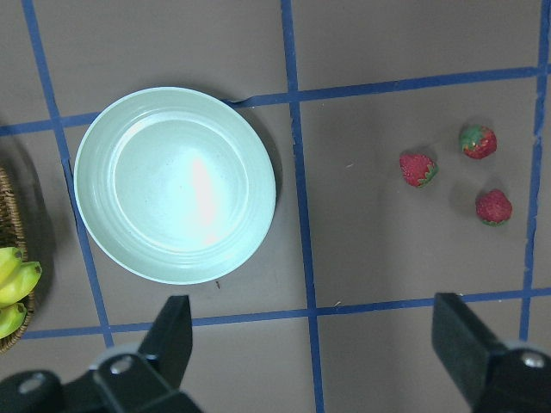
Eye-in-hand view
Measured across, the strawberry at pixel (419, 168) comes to 3.4 cm.
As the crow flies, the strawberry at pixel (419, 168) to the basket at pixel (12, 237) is 41.4 cm.
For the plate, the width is 19.6 cm.
